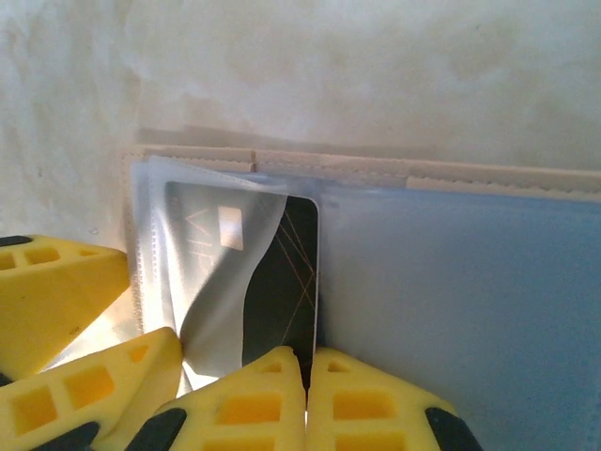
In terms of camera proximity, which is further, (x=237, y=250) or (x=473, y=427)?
(x=237, y=250)

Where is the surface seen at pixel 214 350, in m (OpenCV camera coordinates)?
(-0.027, 0.038, 0.114)

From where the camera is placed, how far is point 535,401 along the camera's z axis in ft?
0.229

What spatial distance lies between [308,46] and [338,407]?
0.080 metres

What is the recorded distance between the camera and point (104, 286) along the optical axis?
14.3 cm

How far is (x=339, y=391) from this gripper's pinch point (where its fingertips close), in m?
0.024

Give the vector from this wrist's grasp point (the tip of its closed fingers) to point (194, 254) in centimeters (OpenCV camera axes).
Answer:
(-3.3, -2.8, 2.0)

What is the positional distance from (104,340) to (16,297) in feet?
0.225

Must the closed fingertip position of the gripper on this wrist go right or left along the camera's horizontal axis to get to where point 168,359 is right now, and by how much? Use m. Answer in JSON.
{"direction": "left", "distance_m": 0.041}

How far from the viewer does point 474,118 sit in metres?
0.069

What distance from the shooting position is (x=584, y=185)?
6.1 centimetres

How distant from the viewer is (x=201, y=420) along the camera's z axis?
2.37 inches

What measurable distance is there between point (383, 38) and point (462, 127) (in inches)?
0.99

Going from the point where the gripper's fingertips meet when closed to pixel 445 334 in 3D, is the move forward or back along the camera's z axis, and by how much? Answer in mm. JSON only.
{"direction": "back", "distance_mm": 18}

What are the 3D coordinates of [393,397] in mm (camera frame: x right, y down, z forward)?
(17, 31, 67)

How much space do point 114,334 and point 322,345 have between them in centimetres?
12.7

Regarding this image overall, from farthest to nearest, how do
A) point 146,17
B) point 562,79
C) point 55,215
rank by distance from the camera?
point 55,215 → point 146,17 → point 562,79

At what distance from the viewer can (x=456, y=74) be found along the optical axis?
70mm

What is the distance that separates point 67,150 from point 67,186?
0.018 metres

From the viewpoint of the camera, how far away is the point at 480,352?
74 mm

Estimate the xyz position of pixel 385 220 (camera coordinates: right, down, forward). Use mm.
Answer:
(18, -2, 78)

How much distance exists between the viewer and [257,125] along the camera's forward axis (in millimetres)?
101

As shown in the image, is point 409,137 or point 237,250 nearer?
point 409,137

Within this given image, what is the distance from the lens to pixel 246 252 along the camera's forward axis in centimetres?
9.9

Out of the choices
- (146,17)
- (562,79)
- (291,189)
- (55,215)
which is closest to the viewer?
(562,79)

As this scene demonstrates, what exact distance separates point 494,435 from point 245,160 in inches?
3.49

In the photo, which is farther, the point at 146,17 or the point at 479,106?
the point at 146,17
